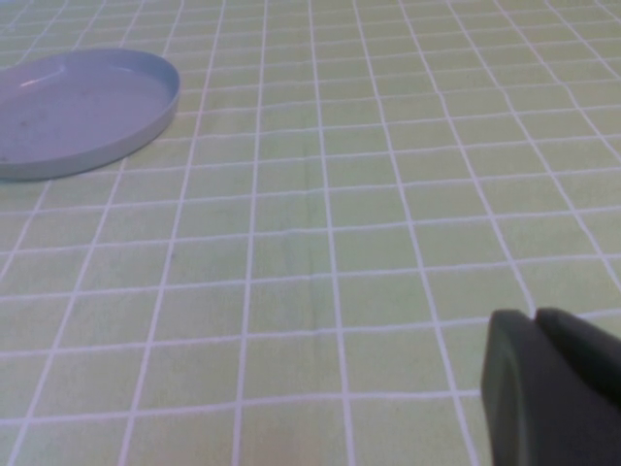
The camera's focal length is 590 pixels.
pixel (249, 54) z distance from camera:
58.3 centimeters
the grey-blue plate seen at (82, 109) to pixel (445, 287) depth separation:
19.2 centimeters
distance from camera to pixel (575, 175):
39.2 centimeters
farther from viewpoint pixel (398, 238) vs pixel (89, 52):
pixel (89, 52)
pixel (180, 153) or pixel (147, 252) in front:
pixel (147, 252)
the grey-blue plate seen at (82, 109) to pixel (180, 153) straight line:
12.7 centimeters
